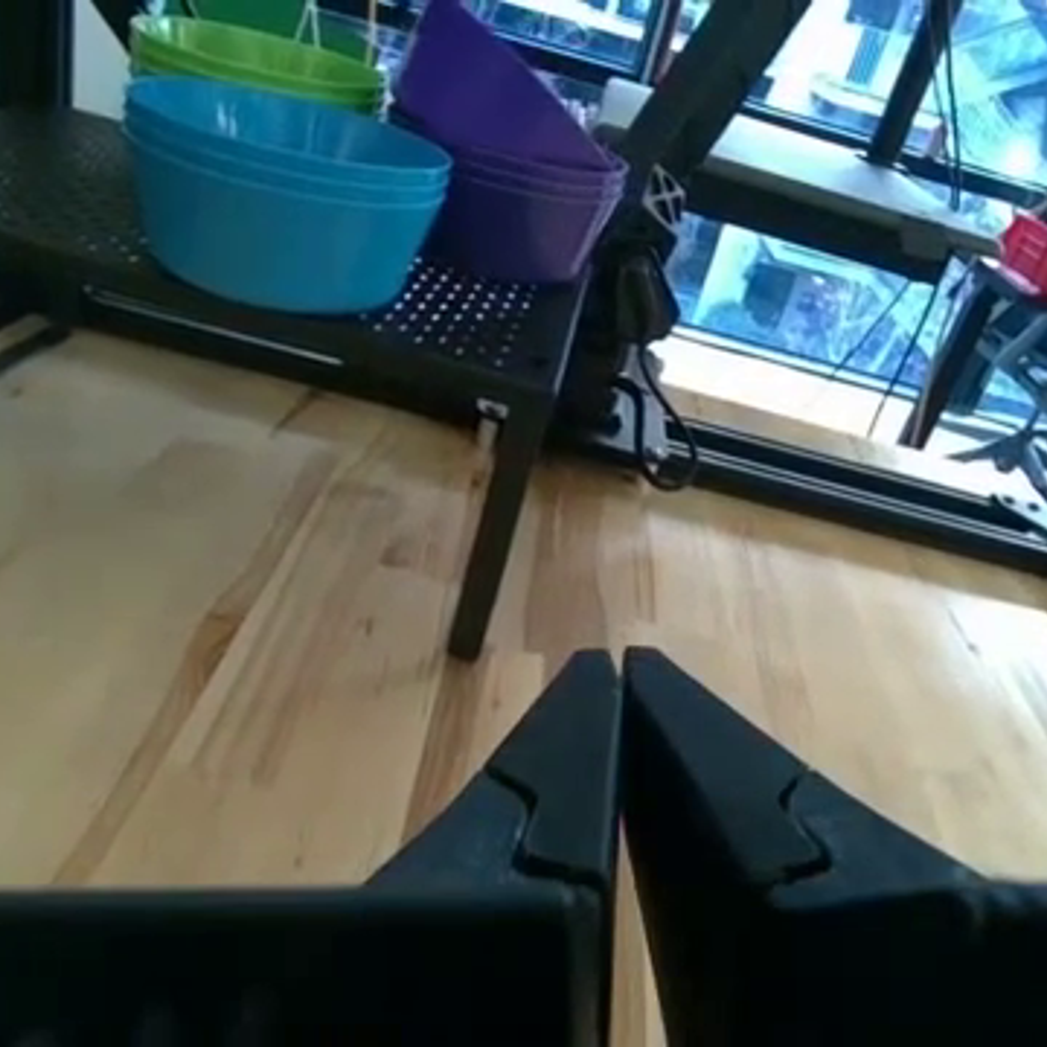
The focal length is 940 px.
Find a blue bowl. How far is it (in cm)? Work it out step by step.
Position in the image: (295, 251)
Edges: (141, 211), (409, 265)
Size in pixels = √((409 − 141)² + (265 − 211)²) = 273 px
Actual size ≈ 9.5 cm
Depth = focal length × actual size ÷ size in pixels = 940 × 9.5 ÷ 273 = 32.7 cm
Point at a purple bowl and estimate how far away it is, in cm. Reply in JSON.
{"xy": [475, 97], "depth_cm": 41.2}
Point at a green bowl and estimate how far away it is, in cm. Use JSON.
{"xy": [263, 53], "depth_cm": 44.0}
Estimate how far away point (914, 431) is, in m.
2.61
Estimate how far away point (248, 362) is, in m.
0.62
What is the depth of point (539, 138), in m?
0.42
